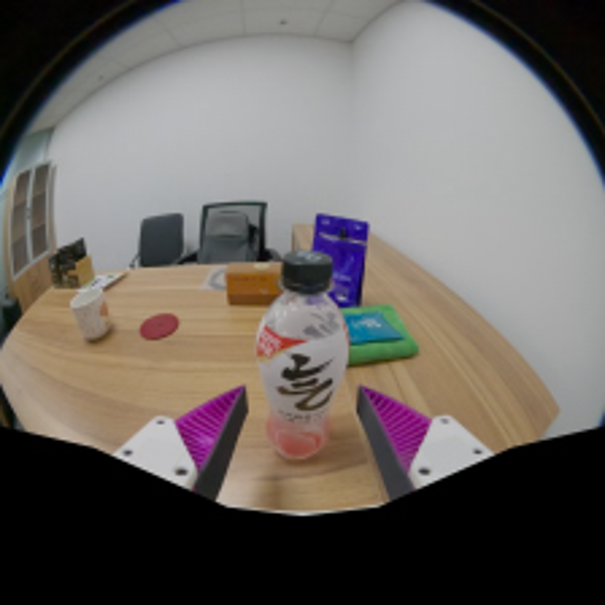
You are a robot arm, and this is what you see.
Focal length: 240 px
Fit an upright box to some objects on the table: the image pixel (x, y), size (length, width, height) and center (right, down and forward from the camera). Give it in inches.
- plastic drink bottle: [303, 336], [2.0, 1.6, 8.2], [-0.1, 2.9, 6.8] in

